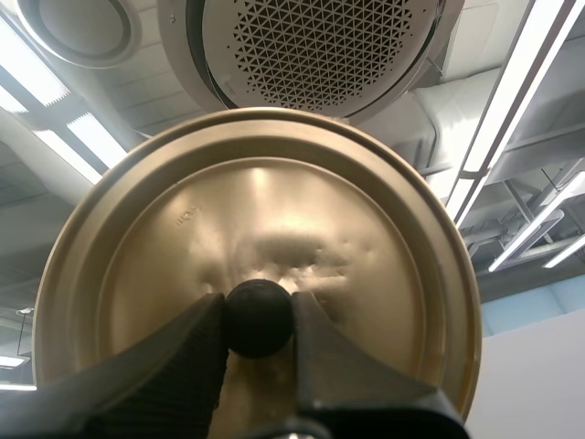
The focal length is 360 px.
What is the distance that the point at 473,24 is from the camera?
1.488 metres

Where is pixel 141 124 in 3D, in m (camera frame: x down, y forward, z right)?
(-0.481, 1.816, -0.810)

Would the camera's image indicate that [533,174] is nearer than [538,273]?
Yes

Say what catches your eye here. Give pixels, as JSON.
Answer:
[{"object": "lid", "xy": [273, 209]}]

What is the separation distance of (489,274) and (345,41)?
125.58 inches

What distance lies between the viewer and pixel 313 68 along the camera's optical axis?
1007mm

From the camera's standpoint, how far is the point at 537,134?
1.791 metres

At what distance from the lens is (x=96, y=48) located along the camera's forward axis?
3.132ft

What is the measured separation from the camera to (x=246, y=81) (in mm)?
1011

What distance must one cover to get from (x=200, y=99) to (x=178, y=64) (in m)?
0.123

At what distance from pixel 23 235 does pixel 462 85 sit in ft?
8.177

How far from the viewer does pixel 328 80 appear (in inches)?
41.21

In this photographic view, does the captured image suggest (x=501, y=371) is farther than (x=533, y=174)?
No

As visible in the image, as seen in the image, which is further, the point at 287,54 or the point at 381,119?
the point at 381,119

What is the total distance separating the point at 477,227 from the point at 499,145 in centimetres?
146.8

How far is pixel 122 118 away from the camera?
176.1cm

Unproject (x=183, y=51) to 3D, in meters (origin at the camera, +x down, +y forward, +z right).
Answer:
(-0.433, 0.917, -0.301)

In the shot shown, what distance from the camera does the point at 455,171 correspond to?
1.829m
